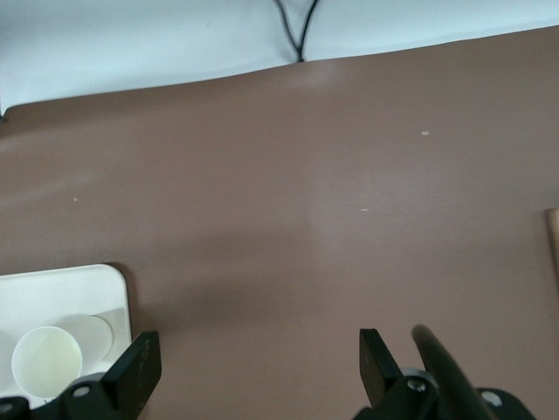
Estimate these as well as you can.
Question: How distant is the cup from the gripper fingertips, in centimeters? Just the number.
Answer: 34.4

